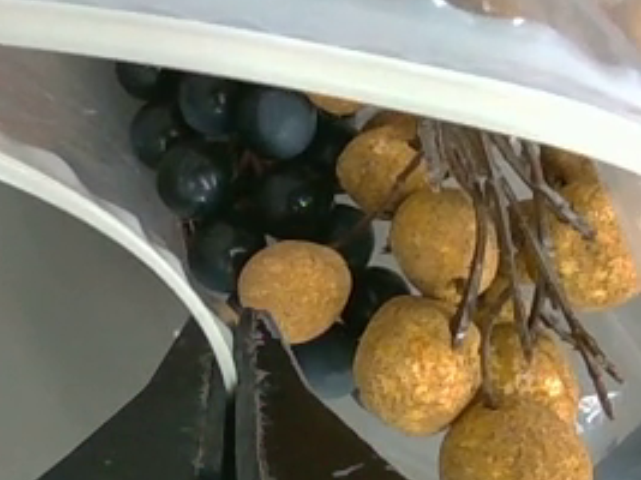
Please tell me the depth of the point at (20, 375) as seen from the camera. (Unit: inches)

9.6 inches

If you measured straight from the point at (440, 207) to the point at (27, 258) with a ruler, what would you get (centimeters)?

11.4 centimeters

